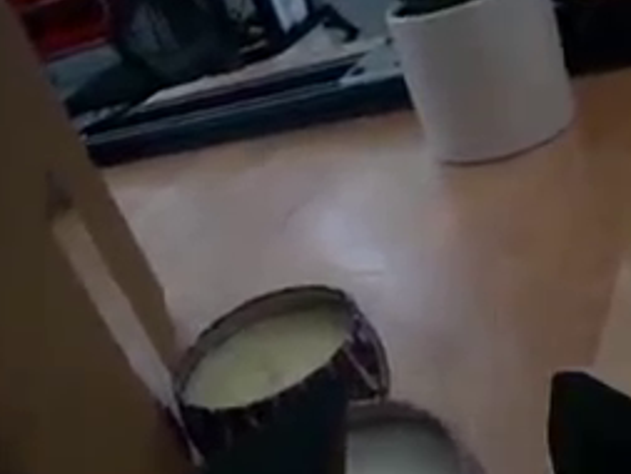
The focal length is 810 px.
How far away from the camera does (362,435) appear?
17.5 centimetres

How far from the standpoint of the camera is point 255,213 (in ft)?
1.432

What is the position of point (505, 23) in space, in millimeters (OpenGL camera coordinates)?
(83, 93, -351)

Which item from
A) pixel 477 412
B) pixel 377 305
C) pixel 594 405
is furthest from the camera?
pixel 377 305

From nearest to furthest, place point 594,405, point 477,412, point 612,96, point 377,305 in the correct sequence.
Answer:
point 594,405 → point 477,412 → point 377,305 → point 612,96

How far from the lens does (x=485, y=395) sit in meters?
0.237

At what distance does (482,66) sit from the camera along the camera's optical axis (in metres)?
0.358

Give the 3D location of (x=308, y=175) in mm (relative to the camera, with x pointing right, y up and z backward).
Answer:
(-3, 34, -456)

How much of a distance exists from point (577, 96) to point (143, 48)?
2.259 meters

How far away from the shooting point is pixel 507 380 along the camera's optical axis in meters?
0.239

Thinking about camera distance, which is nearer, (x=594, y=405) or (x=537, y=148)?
(x=594, y=405)

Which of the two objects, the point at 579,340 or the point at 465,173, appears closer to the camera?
the point at 579,340

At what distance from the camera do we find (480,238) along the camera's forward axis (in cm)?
32.0

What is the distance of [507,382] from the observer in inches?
9.35

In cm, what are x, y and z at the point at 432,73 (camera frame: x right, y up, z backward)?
(5.4, 7.5, -37.0)

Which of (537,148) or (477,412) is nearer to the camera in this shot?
(477,412)

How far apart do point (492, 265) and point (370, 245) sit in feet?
0.223

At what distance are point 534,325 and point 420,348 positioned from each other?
0.039 metres

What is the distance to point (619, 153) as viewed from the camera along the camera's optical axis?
0.336 metres

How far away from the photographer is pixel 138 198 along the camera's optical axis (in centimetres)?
53.7

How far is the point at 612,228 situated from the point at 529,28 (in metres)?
0.112

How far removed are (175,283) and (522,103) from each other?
0.185 m

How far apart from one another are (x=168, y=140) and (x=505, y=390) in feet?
1.339
